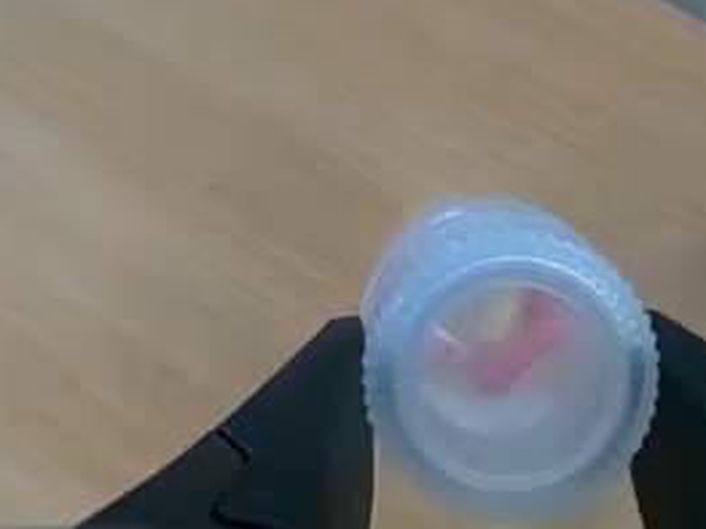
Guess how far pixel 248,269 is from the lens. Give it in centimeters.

17.4 centimeters

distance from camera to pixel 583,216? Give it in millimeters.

173 millimeters

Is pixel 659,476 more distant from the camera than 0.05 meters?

yes

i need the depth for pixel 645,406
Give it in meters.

0.088 meters

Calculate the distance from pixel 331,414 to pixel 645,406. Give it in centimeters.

3.3 centimeters

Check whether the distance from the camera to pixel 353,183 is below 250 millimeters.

yes

